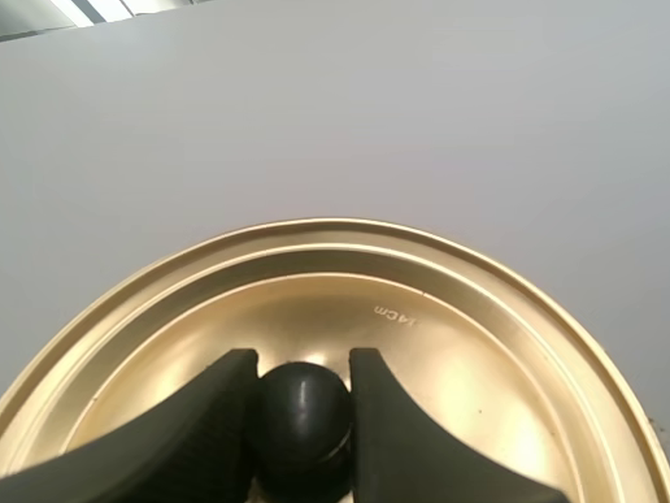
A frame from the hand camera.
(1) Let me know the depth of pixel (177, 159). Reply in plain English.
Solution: Relative to the camera, pixel (177, 159) sits at a depth of 30.4cm.
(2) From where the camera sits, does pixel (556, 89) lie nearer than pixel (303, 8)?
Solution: Yes.
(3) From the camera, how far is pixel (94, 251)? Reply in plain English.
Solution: Seen from the camera, pixel (94, 251) lies at a depth of 27.5cm.
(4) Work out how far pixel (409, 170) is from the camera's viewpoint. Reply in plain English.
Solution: In this image, the depth of pixel (409, 170) is roughly 27.4cm.
